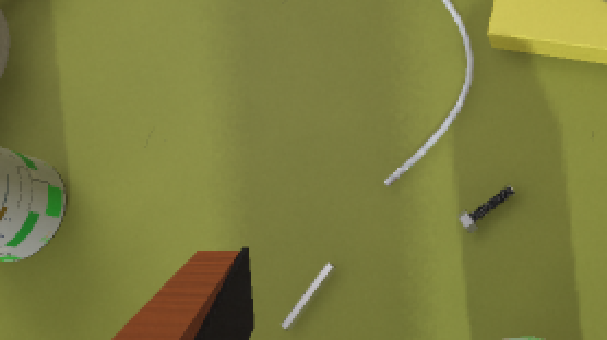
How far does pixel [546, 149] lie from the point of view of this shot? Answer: ~14.6 inches.
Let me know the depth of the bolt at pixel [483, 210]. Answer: ~14.5 inches.
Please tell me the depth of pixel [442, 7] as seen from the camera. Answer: ~15.8 inches.
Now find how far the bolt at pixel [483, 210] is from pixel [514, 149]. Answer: ~1.3 inches.
